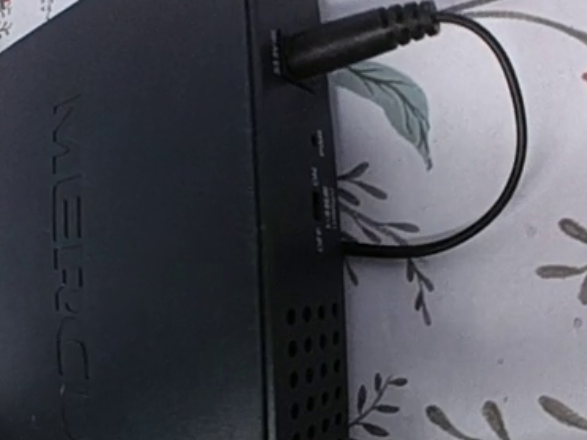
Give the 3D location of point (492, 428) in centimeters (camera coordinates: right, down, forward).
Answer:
(3.6, 3.6, 8.6)

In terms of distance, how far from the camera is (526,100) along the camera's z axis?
0.291ft

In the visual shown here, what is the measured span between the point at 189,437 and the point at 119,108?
0.210ft

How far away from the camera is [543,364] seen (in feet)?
0.272

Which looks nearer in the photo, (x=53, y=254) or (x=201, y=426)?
(x=201, y=426)

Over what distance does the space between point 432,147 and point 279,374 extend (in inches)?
1.93

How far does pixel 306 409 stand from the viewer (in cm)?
8.6

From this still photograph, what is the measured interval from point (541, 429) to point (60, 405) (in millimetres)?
96

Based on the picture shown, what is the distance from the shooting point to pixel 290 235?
0.292ft

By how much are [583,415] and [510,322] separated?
0.021 meters

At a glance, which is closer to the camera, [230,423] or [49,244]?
[230,423]

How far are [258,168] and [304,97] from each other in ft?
0.067

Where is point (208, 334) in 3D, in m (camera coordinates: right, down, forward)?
(-0.014, 0.019, 0.086)

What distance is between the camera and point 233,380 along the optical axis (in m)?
0.083

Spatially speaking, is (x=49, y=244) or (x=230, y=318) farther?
(x=49, y=244)

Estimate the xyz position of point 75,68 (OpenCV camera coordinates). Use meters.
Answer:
(-0.048, -0.035, 0.111)

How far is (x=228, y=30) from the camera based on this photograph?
0.297 ft

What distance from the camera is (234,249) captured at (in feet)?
0.281

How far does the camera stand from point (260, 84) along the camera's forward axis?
0.288 feet

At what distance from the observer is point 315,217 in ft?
0.313
